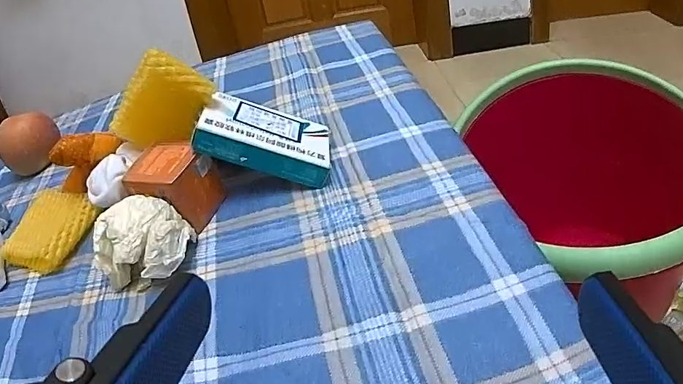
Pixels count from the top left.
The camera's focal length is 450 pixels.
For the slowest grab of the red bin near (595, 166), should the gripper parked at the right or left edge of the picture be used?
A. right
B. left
B
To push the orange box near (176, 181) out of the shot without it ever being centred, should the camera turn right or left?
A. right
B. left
A
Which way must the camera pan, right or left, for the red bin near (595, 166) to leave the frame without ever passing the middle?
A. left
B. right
A
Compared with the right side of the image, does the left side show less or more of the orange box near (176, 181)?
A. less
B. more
B
